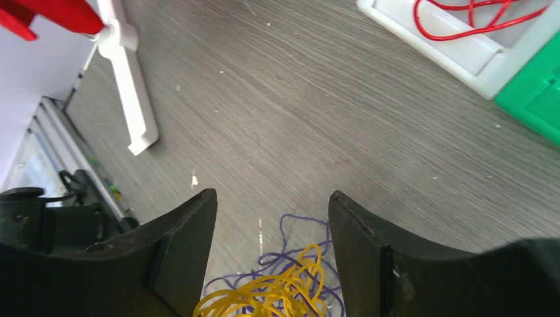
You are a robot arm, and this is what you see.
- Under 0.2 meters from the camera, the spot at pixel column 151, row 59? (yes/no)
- No
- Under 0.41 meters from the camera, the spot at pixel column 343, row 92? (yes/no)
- Yes
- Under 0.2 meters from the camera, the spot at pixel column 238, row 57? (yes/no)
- No
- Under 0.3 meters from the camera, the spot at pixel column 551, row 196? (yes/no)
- Yes
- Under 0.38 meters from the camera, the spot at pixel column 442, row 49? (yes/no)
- Yes
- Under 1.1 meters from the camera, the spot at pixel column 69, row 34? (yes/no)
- Yes
